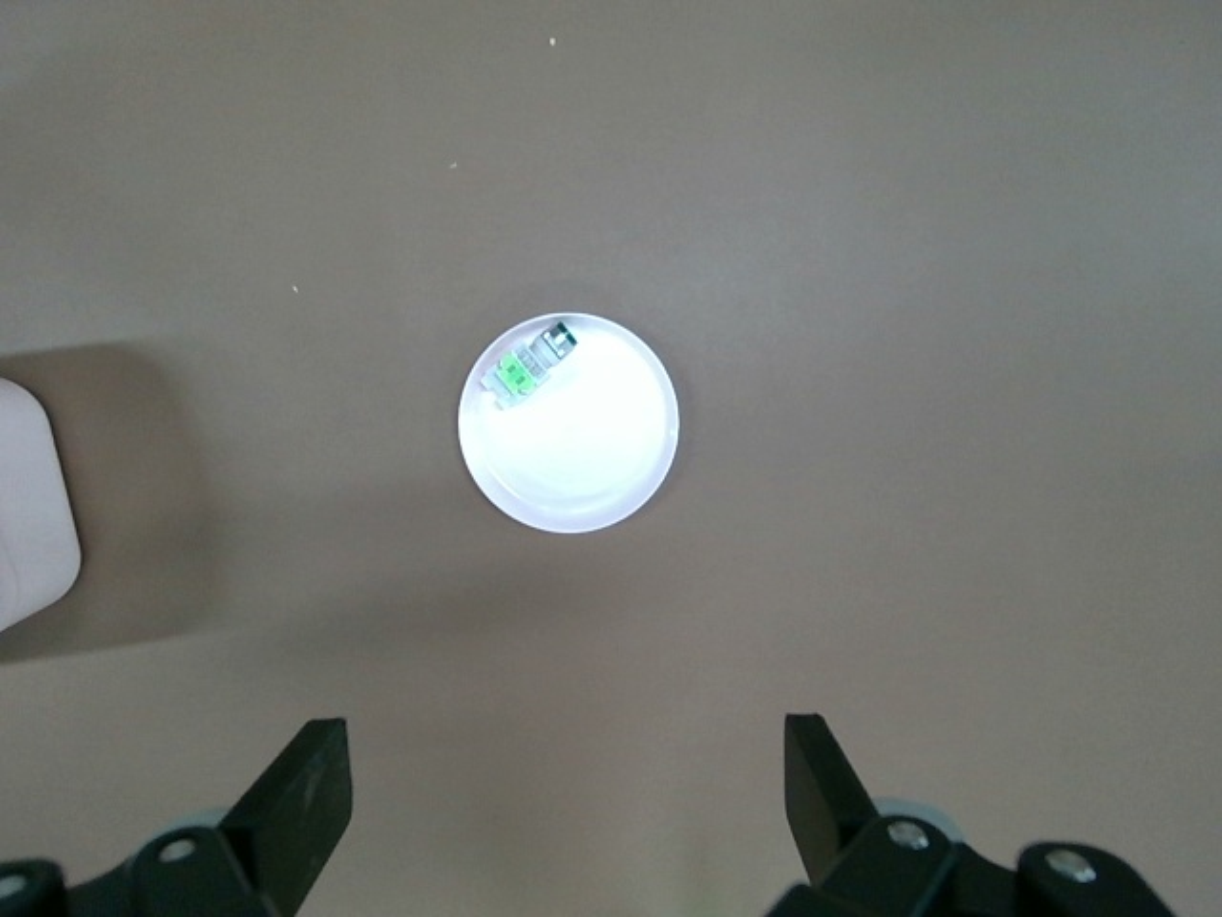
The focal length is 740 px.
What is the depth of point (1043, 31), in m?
0.614
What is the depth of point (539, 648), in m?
0.660
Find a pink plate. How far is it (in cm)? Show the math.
Location: (583, 449)
Opposite edges: (457, 424), (678, 424)
Span in pixels = 678 - 457 = 221 px
Actual span ~ 18.7 cm
Distance from the camera = focal length * actual span / span in pixels = 740 * 18.7 / 221 = 62.6 cm
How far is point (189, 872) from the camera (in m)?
0.099
